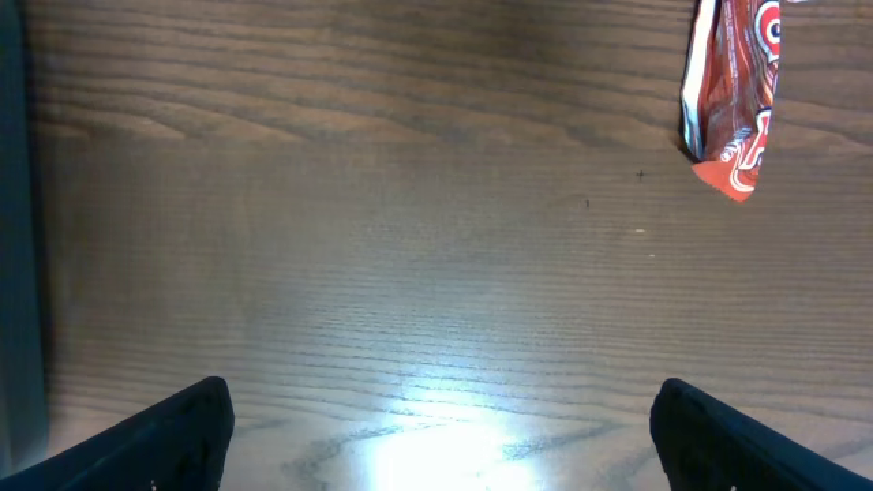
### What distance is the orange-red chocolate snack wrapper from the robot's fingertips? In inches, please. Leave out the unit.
11.2

